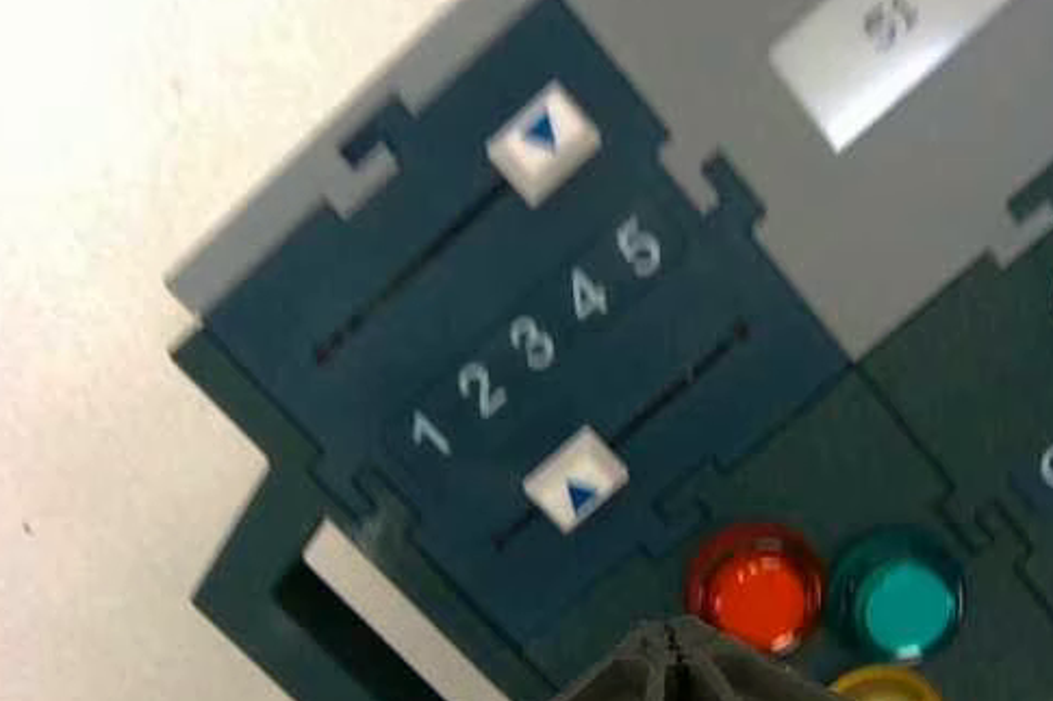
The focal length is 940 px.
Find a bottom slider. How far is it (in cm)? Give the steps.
Location: (578, 480)
Endpoints: (542, 510), (610, 450)
Apparent size = √((610 - 542)² + (510 - 450)²) = 91 px
Physical size ≈ 2.0 cm
Distance = focal length · physical size / apparent size = 940 · 2.0 / 91 = 20.7 cm
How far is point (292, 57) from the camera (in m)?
0.262
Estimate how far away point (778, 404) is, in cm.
20.6
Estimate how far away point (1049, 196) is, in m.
0.199
